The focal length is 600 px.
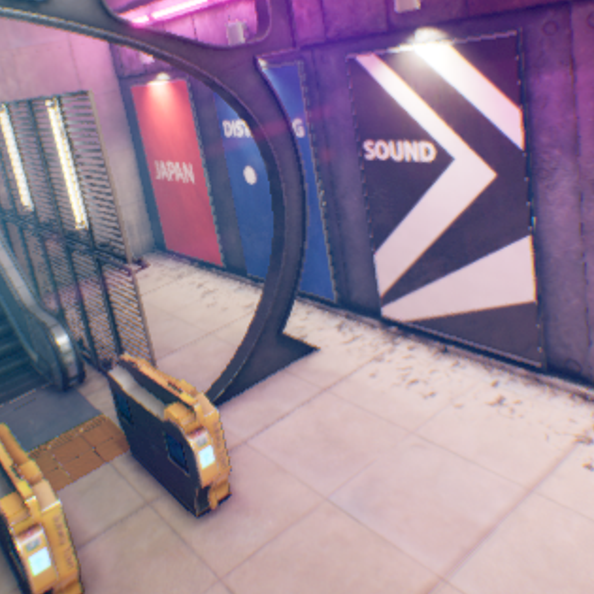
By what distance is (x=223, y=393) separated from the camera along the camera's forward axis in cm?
922

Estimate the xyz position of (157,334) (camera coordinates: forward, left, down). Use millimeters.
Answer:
(11705, 2749, 675)

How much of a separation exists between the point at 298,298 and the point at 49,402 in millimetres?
4973

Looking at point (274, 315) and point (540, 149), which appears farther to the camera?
point (274, 315)

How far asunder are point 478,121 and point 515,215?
1.28 m

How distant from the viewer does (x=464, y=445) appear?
26.0ft

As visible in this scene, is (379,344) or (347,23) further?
(379,344)

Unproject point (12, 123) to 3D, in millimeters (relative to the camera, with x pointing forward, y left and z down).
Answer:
(9675, 5010, -3031)

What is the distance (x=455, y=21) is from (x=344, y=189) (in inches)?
133

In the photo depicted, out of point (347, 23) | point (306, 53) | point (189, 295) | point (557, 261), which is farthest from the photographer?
point (189, 295)

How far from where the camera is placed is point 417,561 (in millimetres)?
6542

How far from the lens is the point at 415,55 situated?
8.00 meters

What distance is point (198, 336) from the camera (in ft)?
37.4

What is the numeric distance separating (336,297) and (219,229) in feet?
12.1

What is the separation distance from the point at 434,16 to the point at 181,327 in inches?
284

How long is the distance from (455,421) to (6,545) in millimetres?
5466

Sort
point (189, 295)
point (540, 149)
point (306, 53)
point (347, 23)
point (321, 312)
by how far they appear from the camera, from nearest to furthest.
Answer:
1. point (540, 149)
2. point (347, 23)
3. point (306, 53)
4. point (321, 312)
5. point (189, 295)

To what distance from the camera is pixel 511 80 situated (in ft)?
23.8

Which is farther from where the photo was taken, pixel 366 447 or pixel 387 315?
pixel 387 315

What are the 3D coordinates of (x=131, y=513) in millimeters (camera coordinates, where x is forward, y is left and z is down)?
(7474, 2015, 2501)

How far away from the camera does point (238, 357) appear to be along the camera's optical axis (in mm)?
9474

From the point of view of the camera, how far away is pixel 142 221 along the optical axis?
16.0 meters

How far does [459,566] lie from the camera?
6.44 m
